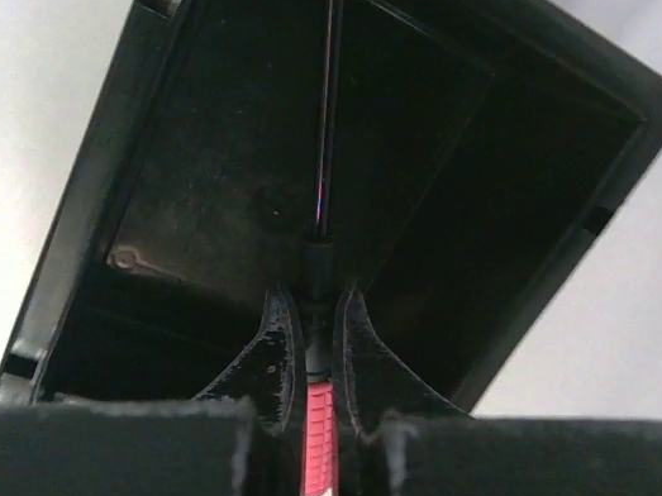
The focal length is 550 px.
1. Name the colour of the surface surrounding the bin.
The surface is a pale greyish white.
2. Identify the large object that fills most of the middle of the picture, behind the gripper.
It is a shallow, open bin or tray.
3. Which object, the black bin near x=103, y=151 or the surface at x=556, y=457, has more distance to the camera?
the black bin near x=103, y=151
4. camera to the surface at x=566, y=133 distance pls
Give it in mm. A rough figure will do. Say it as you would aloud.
one hundred forty-eight millimetres
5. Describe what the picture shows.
A dark gripper holds a slim tool with a thin metal shaft and a pinkish-red section over a black bin on a pale surface.
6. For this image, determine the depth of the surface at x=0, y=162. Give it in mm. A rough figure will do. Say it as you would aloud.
one hundred eighty millimetres
